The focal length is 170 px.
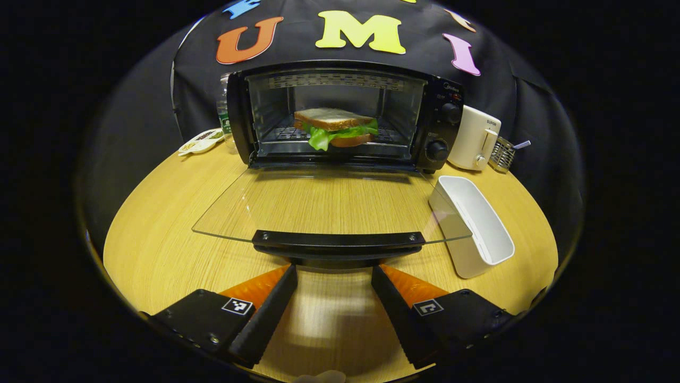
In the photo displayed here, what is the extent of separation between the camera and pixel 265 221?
18.7 cm

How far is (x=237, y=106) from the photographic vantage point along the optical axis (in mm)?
171

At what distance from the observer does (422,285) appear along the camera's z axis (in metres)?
0.092

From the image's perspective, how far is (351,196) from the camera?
223 millimetres

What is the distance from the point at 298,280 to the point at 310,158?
184mm

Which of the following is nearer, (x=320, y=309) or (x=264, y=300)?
(x=264, y=300)

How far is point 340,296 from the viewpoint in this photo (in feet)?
0.410

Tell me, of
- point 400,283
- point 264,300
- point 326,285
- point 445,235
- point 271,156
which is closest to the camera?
point 264,300

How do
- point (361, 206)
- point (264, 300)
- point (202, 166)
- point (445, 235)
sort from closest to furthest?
point (264, 300) → point (445, 235) → point (361, 206) → point (202, 166)

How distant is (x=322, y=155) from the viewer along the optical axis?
23.9cm

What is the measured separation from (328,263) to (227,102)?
0.834ft

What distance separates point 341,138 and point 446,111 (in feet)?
0.497

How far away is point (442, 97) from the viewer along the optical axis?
0.156 m

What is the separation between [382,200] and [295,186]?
123mm

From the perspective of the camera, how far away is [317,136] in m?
0.209

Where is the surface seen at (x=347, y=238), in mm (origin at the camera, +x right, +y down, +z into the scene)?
(6, 36, 120)

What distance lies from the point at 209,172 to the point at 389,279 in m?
0.359

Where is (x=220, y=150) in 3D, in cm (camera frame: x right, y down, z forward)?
(-29.2, -12.4, 33.3)

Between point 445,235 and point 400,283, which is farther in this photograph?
point 445,235

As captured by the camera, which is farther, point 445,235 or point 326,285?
point 445,235

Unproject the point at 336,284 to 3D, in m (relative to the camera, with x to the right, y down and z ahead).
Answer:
(-0.002, 0.093, 0.134)

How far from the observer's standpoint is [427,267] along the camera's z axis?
14.3 cm
